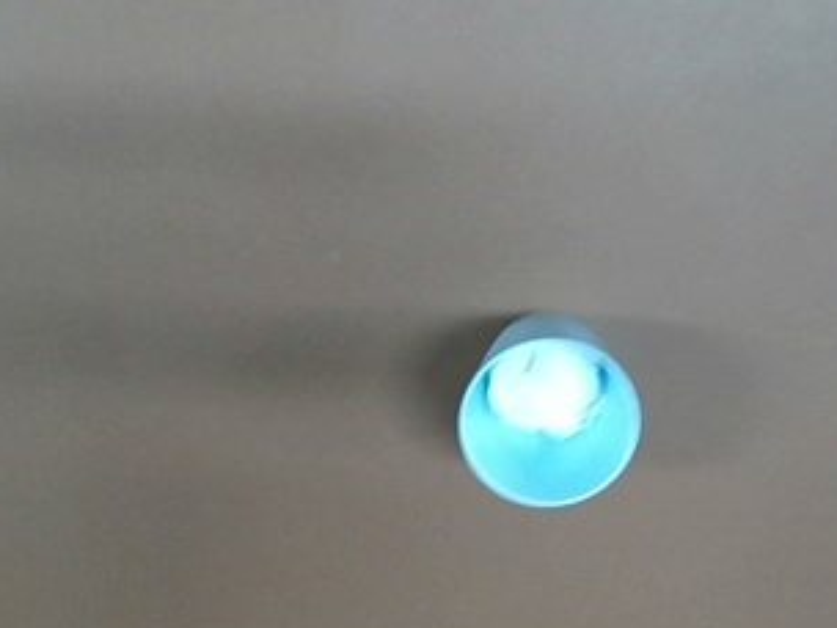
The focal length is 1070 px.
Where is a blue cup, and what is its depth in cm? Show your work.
Position in the image: (552, 406)
Endpoints: (482, 482), (609, 356)
Apparent size = √((609 - 482)² + (482 - 356)²) = 179 px
Physical size ≈ 8.5 cm
Depth = focal length × physical size / apparent size = 1070 × 8.5 / 179 = 50.8 cm
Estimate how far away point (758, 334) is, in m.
0.520
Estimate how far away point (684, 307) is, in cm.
51.8
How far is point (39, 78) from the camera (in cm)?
49.4
